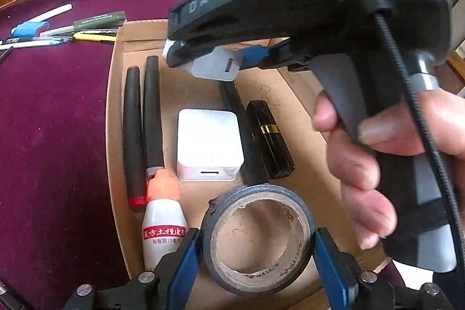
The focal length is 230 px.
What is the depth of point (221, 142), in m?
0.157
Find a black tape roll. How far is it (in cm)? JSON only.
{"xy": [258, 241], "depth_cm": 15.4}
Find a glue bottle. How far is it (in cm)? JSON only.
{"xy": [163, 218], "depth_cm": 11.6}
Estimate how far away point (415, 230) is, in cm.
7.9
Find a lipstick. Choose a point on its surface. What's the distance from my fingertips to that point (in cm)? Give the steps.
Where the fingertips would meet: pixel (256, 232), depth: about 13.1 cm
Lipstick: pixel (272, 137), depth: about 18.4 cm
Forward = object depth - fingertip depth = 18.4 - 13.1 = 5.3 cm
Right of the fingertips: about 1.3 cm
Down from the fingertips: about -6.3 cm
Distance = sqrt(forward^2 + right^2 + down^2) = sqrt(5.3^2 + 1.3^2 + (-6.3)^2) = 8.3 cm
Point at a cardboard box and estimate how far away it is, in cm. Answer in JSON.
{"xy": [313, 196], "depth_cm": 19.2}
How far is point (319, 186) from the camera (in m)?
0.201
